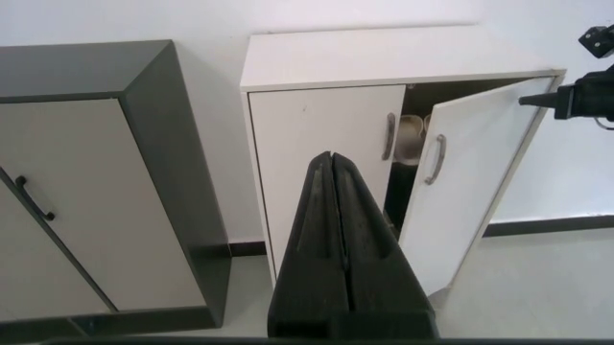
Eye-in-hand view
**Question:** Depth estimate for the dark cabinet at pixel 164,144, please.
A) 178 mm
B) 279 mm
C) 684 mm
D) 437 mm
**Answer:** C)

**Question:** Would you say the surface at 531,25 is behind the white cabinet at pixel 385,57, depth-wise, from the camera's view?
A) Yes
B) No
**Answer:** A)

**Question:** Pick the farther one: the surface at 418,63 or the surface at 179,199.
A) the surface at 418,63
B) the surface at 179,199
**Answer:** B)

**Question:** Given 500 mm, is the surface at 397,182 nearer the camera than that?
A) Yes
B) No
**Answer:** B)

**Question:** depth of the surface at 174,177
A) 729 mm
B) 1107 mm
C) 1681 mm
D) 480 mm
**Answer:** A)

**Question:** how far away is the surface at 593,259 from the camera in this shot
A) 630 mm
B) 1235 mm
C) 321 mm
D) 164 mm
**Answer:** B)

